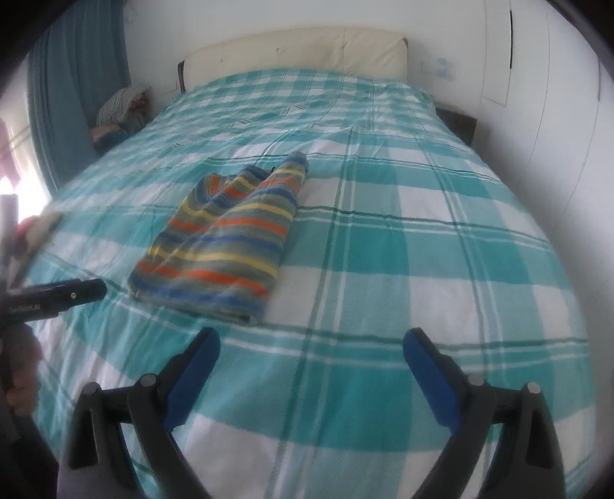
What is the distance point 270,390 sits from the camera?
16.4 cm

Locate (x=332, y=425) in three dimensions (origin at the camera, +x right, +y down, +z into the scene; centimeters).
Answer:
(1.7, 11.8, 14.3)

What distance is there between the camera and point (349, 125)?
1.891 ft

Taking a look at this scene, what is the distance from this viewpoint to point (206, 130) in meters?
0.735

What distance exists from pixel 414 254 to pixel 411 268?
22mm

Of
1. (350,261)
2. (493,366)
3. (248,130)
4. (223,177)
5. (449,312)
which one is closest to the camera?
(493,366)

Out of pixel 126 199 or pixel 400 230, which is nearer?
pixel 400 230

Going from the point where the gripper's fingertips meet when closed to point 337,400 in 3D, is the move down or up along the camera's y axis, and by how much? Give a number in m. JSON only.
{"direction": "down", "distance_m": 0.067}

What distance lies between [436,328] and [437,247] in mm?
106

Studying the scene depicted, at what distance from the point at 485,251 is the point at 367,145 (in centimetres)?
33.5

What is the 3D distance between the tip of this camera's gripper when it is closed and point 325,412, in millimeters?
78

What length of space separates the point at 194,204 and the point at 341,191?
0.216 m

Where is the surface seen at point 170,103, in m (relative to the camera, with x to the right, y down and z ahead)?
(-1.104, -1.271, 1.302)

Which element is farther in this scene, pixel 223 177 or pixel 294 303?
pixel 223 177

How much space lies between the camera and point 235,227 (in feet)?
0.823

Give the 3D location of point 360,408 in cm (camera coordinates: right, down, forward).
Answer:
(3.8, 10.8, 15.0)

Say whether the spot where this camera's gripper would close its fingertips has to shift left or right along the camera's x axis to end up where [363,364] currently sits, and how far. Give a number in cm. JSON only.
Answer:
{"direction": "right", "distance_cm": 4.3}

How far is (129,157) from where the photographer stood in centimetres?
67.9

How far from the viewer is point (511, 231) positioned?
9.83 inches

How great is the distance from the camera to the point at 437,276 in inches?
8.87

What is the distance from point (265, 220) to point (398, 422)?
23.4 cm

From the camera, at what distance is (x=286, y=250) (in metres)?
0.266

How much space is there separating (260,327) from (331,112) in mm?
834

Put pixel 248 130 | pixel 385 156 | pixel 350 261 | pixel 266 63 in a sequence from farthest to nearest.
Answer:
pixel 266 63, pixel 248 130, pixel 385 156, pixel 350 261

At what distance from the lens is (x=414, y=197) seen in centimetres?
31.4

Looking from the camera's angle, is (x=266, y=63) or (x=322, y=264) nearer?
(x=322, y=264)

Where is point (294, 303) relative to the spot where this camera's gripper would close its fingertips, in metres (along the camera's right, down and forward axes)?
(-0.015, 0.000, 0.092)
